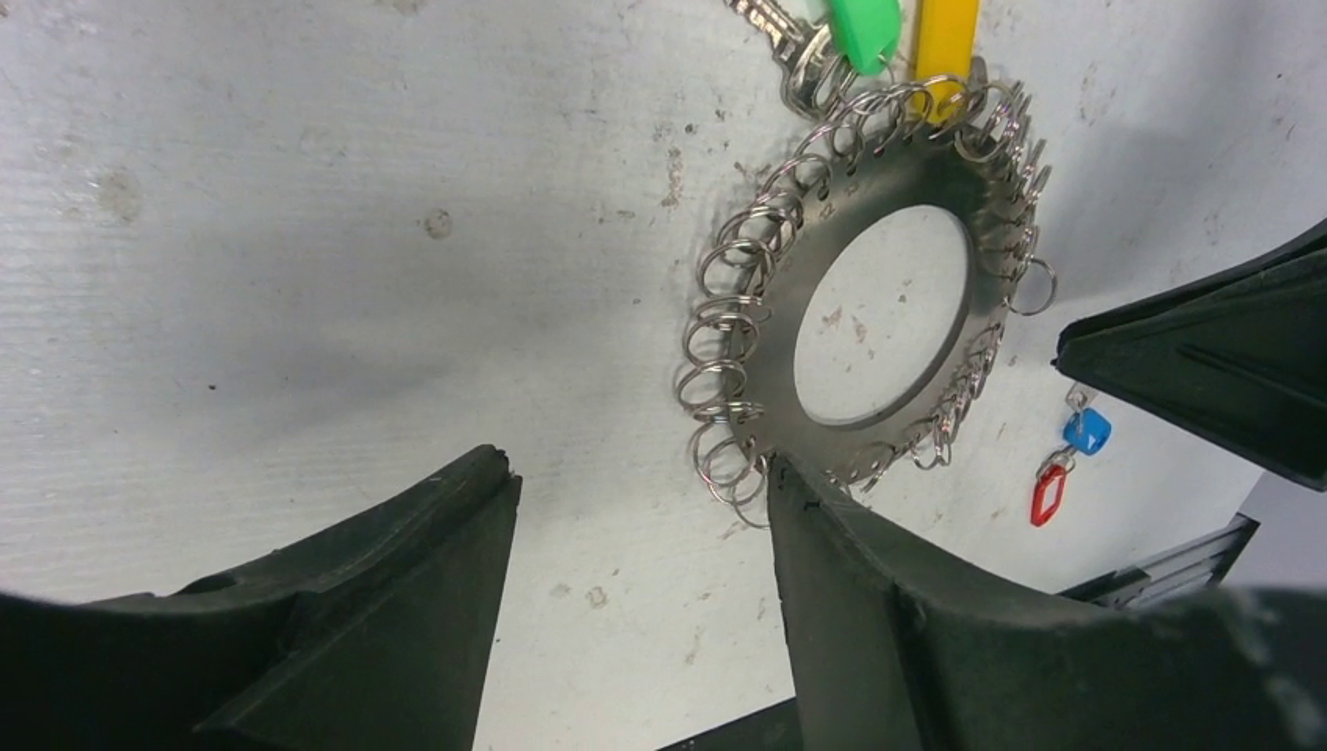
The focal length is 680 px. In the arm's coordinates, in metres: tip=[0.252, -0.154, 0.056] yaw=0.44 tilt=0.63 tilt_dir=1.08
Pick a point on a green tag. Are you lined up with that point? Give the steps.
Green tag: pixel (869, 50)
Going straight down, the gripper lands at: (552, 366)
Offset right in the image ≈ 0.093 m
Offset up in the image ≈ 0.076 m
Image right, in the arm's axes = (cos(yaw), sin(yaw)) = (cos(0.44), sin(0.44)) = (0.905, 0.426)
Image up, in the arm's axes = (-sin(yaw), cos(yaw)) = (-0.426, 0.905)
Move = offset right × image right + offset up × image up = 0.093 × (0.905, 0.426) + 0.076 × (-0.426, 0.905) = (0.052, 0.108) m
Goal = tip + move = (0.252, -0.154) + (0.052, 0.108) = (0.304, -0.046) m
Length of the move = √(0.052² + 0.108²) = 0.120 m
Lined up (within 0.02 m)? 0.120 ≥ 0.02, so no
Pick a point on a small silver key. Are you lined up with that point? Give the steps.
Small silver key: pixel (808, 58)
Going straight down, the gripper lands at: (552, 366)
Offset right in the image ≈ 0.078 m
Offset up in the image ≈ 0.075 m
Image right, in the arm's axes = (cos(yaw), sin(yaw)) = (cos(0.44), sin(0.44)) = (0.905, 0.426)
Image up, in the arm's axes = (-sin(yaw), cos(yaw)) = (-0.426, 0.905)
Move = offset right × image right + offset up × image up = 0.078 × (0.905, 0.426) + 0.075 × (-0.426, 0.905) = (0.039, 0.101) m
Goal = tip + move = (0.252, -0.154) + (0.039, 0.101) = (0.291, -0.053) m
Length of the move = √(0.039² + 0.101²) = 0.108 m
Lined up (within 0.02 m)? 0.108 ≥ 0.02, so no
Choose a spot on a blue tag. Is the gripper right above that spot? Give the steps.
Blue tag: pixel (1089, 426)
Going straight down, the gripper lands at: (552, 366)
Offset right in the image ≈ 0.302 m
Offset up in the image ≈ -0.116 m
Image right, in the arm's axes = (cos(yaw), sin(yaw)) = (cos(0.44), sin(0.44)) = (0.905, 0.426)
Image up, in the arm's axes = (-sin(yaw), cos(yaw)) = (-0.426, 0.905)
Move = offset right × image right + offset up × image up = 0.302 × (0.905, 0.426) + (-0.116) × (-0.426, 0.905) = (0.323, 0.024) m
Goal = tip + move = (0.252, -0.154) + (0.323, 0.024) = (0.575, -0.130) m
Length of the move = √(0.323² + 0.024²) = 0.324 m
Lined up (within 0.02 m)? 0.324 ≥ 0.02, so no
